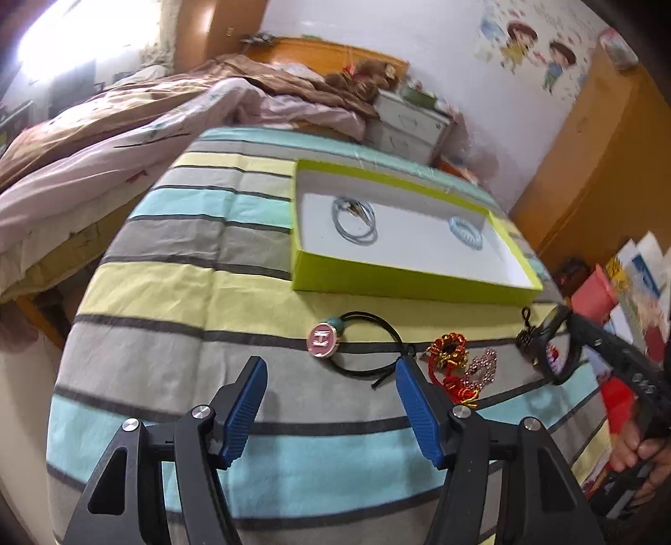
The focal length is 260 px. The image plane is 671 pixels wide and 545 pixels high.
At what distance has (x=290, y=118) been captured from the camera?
787 mm

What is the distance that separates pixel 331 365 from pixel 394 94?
56.40 inches

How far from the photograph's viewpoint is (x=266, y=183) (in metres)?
0.252

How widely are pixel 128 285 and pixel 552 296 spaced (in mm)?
507

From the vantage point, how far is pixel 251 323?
149 mm

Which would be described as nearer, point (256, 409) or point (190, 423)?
point (190, 423)

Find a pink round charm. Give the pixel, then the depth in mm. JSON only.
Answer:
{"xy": [321, 341], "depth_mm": 147}

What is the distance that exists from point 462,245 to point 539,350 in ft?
0.566

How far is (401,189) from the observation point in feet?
0.930

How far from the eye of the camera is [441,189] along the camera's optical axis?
38.7 cm

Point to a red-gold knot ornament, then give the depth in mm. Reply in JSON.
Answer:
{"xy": [450, 356], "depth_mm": 159}

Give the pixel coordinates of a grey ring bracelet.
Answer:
(355, 218)

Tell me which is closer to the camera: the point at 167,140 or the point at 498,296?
the point at 498,296

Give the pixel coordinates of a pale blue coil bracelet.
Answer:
[466,229]

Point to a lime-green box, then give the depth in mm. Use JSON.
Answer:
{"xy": [402, 282], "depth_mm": 178}

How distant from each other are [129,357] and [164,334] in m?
0.026

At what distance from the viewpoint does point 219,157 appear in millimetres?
269

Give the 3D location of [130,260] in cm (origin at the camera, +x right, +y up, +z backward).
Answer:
(-14.7, 2.4, -14.3)

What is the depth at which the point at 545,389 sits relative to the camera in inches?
7.00

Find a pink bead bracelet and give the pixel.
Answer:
[482, 367]

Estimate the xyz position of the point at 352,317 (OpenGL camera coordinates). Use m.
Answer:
(0.013, -0.016, -0.173)

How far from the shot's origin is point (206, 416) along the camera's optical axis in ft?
0.227

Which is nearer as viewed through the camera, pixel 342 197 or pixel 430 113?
pixel 342 197
